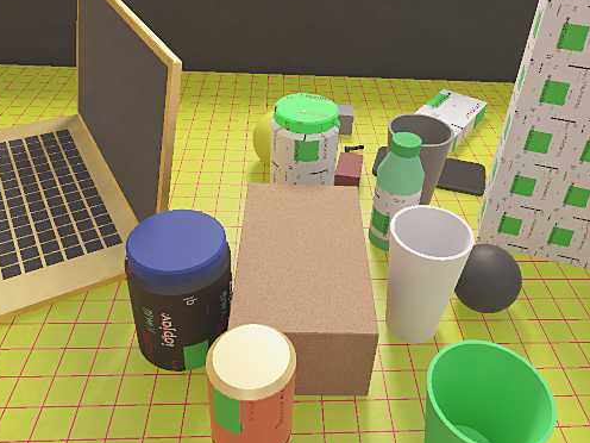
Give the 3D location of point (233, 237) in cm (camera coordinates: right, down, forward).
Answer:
(-6.7, 1.7, 61.3)

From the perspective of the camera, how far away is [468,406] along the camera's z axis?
432mm

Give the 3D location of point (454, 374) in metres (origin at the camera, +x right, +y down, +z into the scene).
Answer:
(0.120, 0.114, 0.413)

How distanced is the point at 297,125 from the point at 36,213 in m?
0.304

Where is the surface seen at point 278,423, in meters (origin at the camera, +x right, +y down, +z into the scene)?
(-0.009, 0.120, 0.339)

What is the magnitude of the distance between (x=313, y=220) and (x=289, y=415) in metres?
0.206

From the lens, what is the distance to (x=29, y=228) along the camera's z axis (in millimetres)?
594

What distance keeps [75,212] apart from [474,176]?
19.41 inches

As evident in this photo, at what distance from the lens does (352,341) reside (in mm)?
420

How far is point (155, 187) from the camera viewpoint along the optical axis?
0.530m

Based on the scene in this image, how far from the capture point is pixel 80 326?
1.682 feet

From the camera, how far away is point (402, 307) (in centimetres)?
48.1

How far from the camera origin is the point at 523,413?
1.296 feet

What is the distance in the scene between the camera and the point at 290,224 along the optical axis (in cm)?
51.1

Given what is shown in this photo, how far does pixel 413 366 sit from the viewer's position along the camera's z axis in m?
0.489
